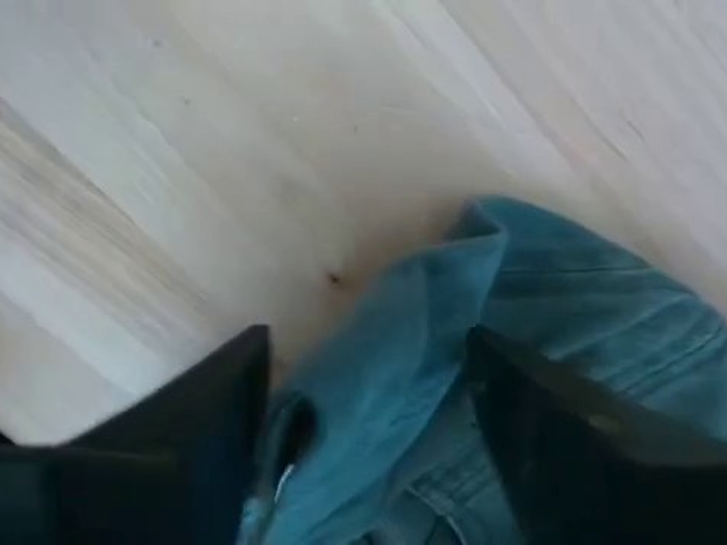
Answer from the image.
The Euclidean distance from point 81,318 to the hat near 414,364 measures 10.4 cm.
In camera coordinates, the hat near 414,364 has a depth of 11.6 cm.
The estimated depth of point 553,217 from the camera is 12.3 cm.
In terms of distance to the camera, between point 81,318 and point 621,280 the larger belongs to point 81,318.
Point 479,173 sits 13.0 cm from the camera.
